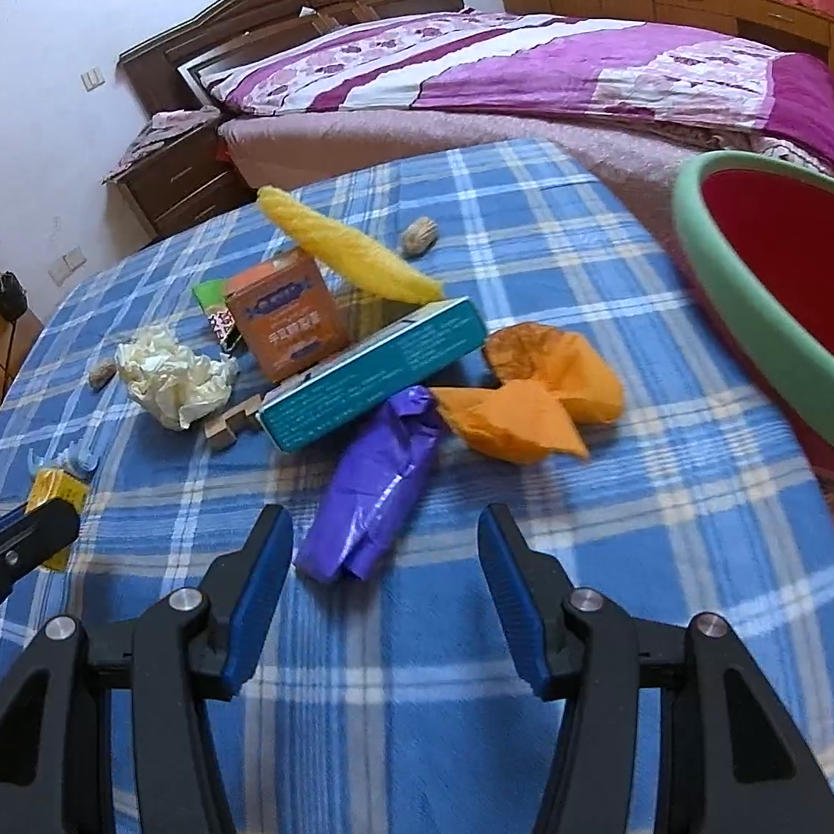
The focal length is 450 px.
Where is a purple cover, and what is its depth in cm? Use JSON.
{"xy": [383, 472], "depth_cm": 15.1}
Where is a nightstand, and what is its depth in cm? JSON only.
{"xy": [180, 185], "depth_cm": 144.7}
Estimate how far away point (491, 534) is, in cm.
10.6
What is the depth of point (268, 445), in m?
0.201
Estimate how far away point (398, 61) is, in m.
1.214
